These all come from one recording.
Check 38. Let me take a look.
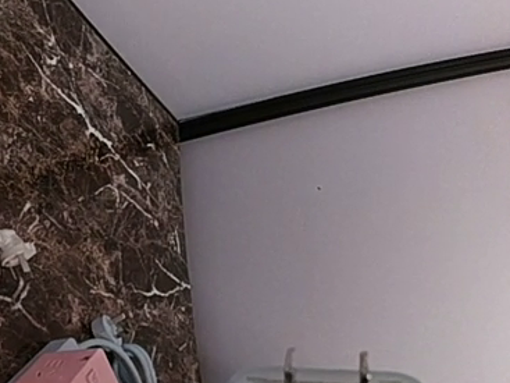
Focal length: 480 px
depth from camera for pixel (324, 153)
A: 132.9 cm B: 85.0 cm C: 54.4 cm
B
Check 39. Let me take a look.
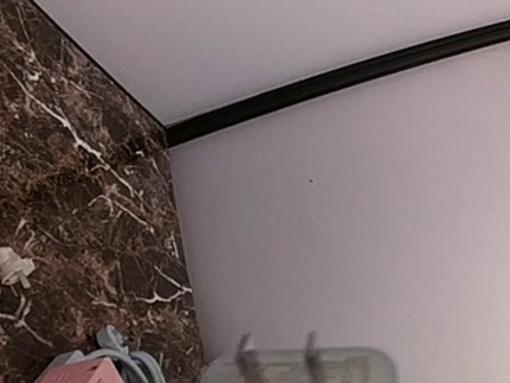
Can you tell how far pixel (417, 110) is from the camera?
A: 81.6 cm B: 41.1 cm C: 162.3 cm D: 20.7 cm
A
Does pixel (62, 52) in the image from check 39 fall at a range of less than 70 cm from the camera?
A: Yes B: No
A
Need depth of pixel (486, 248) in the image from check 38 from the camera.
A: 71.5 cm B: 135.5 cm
A
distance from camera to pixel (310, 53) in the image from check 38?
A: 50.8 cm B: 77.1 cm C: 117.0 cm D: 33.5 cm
B
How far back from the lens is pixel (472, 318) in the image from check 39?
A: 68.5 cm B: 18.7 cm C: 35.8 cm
A
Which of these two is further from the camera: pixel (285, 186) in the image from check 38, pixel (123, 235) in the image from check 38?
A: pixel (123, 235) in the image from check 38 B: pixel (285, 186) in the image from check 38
B
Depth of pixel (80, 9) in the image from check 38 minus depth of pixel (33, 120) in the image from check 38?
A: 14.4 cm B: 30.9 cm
A
